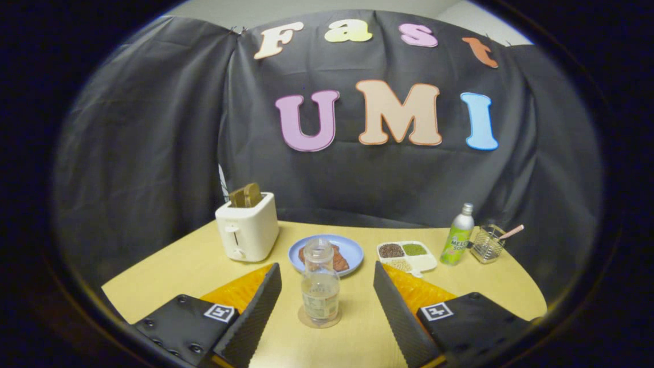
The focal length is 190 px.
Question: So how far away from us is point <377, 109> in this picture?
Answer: 65.6 cm, roughly.

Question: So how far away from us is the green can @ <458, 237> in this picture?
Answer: 35.8 cm, roughly.

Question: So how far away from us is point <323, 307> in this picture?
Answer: 22.1 cm, roughly.

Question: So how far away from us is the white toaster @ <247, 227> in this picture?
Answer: 42.3 cm, roughly.

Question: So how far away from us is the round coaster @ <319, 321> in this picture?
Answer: 24.9 cm, roughly.

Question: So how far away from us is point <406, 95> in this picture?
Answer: 60.8 cm, roughly.

